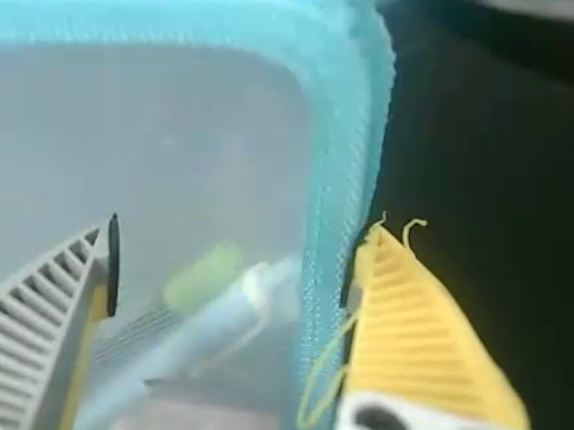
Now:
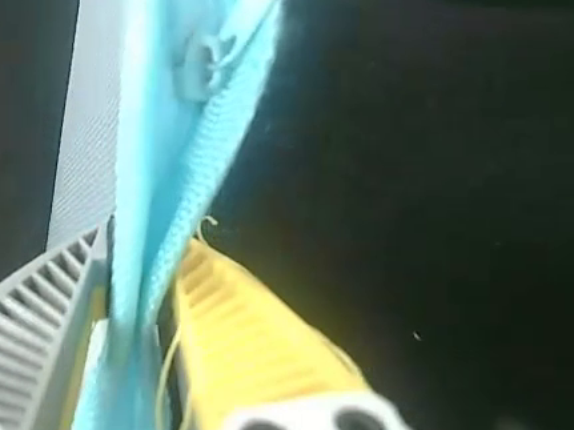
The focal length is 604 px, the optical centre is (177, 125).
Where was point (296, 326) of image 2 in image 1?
on the gripper
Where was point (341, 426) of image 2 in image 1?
on the gripper
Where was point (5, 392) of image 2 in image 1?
on the gripper
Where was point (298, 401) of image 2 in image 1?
on the gripper
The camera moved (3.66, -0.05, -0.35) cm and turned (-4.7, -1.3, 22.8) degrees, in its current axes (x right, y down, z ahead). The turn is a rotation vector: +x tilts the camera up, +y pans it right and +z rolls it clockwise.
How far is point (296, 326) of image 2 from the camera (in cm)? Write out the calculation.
In image 1: it moves with the camera, so can't triangulate
Estimated depth: about 9.6 cm
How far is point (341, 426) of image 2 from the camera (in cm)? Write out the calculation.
In image 1: it moves with the camera, so can't triangulate
Estimated depth: about 7.8 cm
